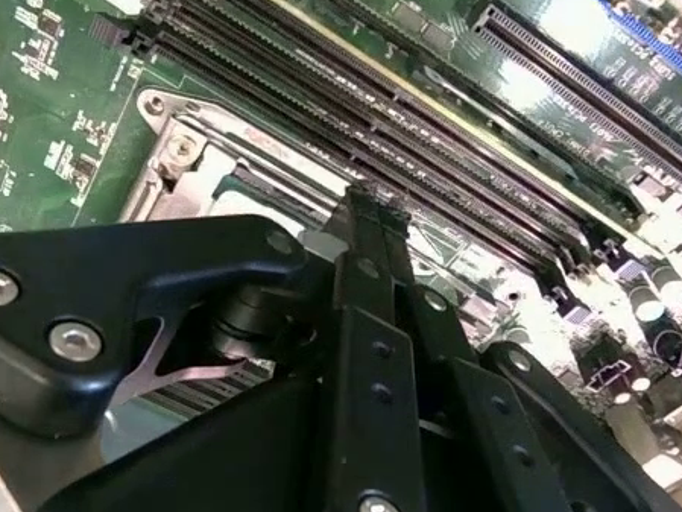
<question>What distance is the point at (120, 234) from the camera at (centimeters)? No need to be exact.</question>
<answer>9 centimeters</answer>
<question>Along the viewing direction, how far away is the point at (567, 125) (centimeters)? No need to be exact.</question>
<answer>17 centimeters</answer>
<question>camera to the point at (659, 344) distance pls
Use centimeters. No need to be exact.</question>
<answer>20 centimeters</answer>
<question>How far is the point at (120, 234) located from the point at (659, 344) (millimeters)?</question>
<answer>174 millimeters</answer>
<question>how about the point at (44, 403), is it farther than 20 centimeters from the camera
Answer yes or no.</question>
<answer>no</answer>
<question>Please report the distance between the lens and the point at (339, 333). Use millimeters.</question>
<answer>90 millimeters</answer>
